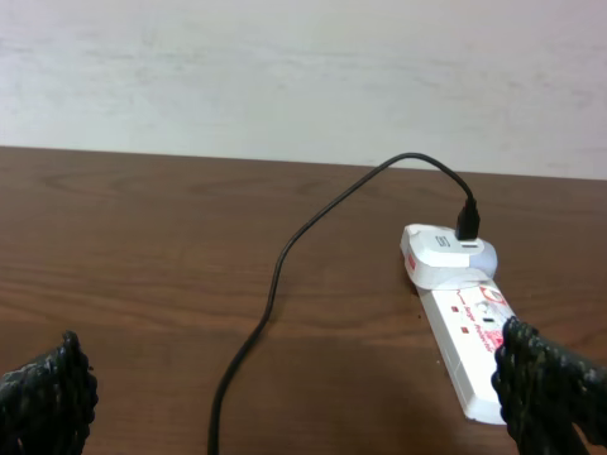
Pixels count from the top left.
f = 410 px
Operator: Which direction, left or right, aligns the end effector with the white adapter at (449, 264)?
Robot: Right.
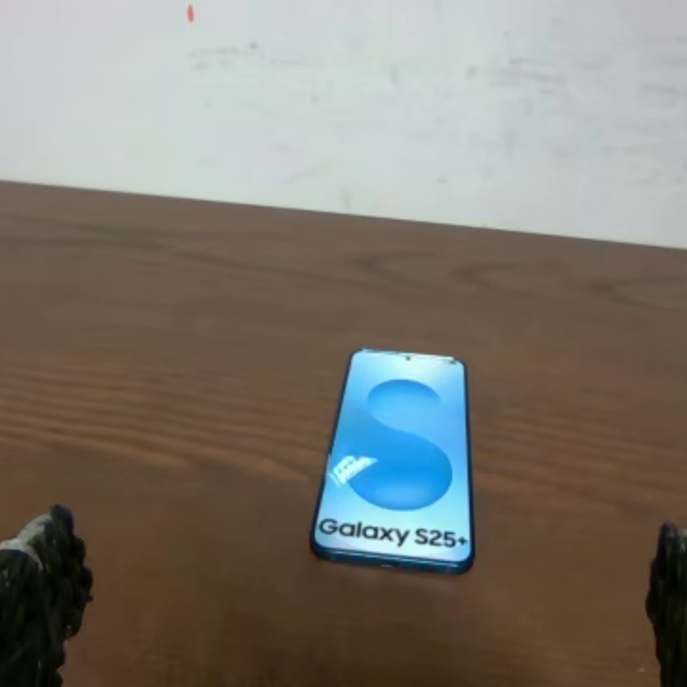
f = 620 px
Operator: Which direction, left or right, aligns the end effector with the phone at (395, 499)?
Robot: Right.
